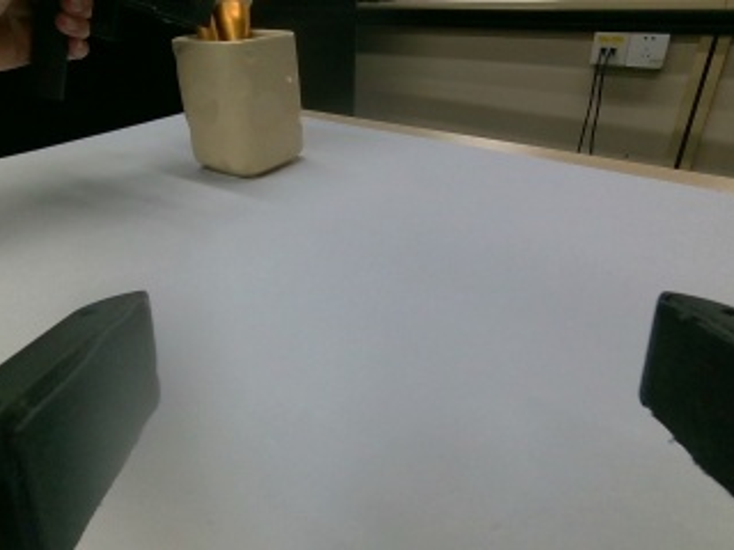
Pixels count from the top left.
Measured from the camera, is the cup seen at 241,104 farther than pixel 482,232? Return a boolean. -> True
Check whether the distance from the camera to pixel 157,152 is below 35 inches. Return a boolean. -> True
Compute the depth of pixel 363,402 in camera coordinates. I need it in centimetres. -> Approximately 20.1 centimetres.
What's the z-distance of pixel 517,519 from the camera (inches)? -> Approximately 6.2 inches.
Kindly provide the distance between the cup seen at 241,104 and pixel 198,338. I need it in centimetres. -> Approximately 22.5 centimetres.
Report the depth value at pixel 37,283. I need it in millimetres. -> Approximately 284 millimetres.
